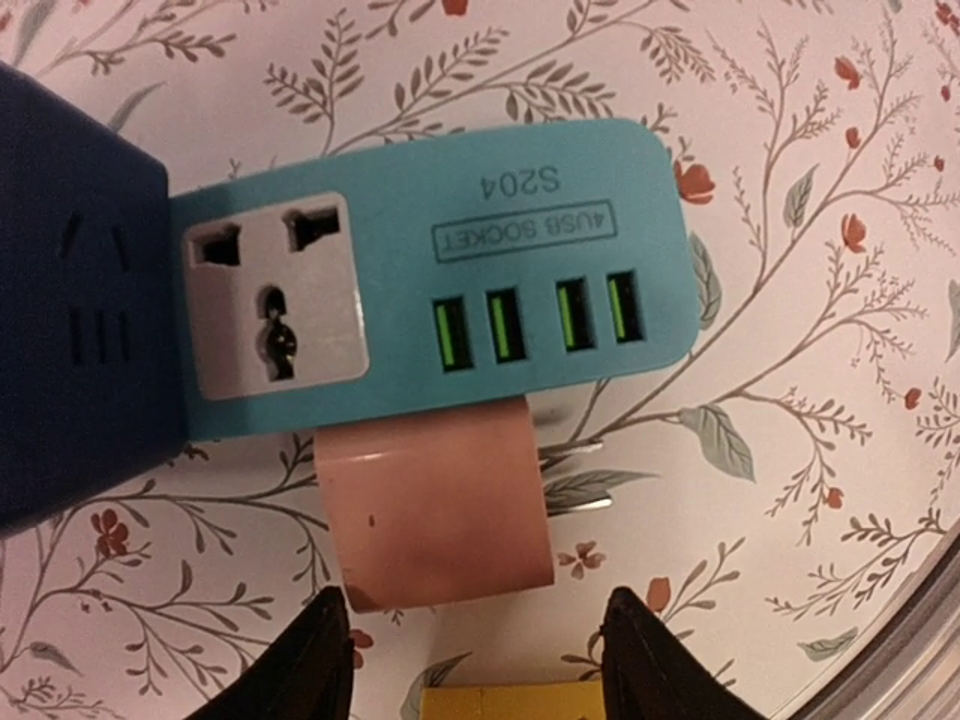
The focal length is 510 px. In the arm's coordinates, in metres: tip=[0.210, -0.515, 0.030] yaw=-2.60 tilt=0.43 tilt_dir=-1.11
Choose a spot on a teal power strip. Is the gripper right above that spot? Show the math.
Teal power strip: pixel (468, 269)
Spot straight below the gripper: (476, 614)
Gap right in the picture ≈ -0.002 m
Gap up in the picture ≈ 0.067 m
Picture right, in the arm's axes = (cos(yaw), sin(yaw)) = (cos(-2.60), sin(-2.60)) = (-0.857, -0.516)
Picture up, in the arm's axes = (-sin(yaw), cos(yaw)) = (0.516, -0.857)
Move = gap right × picture right + gap up × picture up = -0.002 × (-0.857, -0.516) + 0.067 × (0.516, -0.857) = (0.036, -0.056) m
Goal = tip + move = (0.210, -0.515) + (0.036, -0.056) = (0.246, -0.571) m
Distance to move = √(0.036² + (-0.056)²) = 0.067 m
Lined up (within 0.02 m)? 0.067 ≥ 0.02, so no
